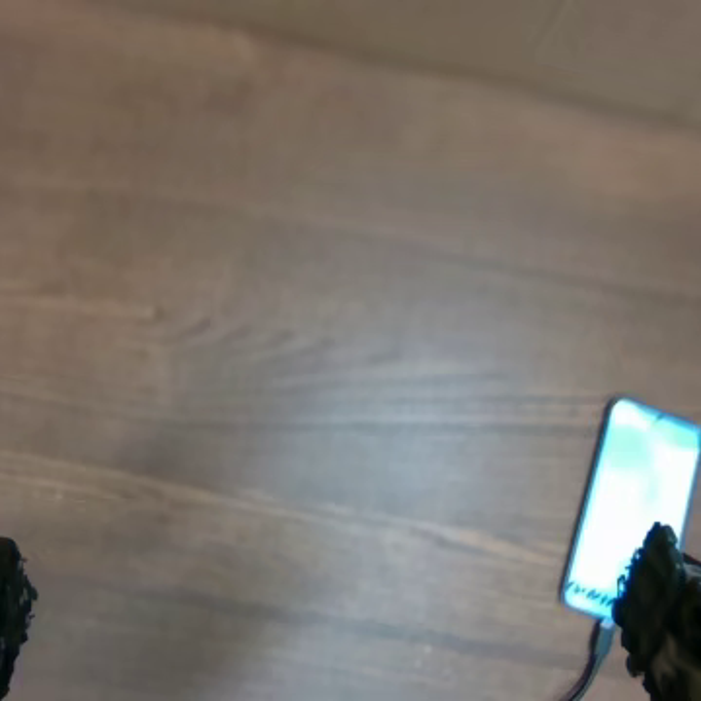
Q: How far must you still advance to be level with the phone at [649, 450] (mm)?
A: That'd be 322 millimetres.
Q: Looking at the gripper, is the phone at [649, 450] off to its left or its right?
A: Right.
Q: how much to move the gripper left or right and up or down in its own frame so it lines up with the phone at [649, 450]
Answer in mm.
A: Move the gripper 235 millimetres right and 203 millimetres down.
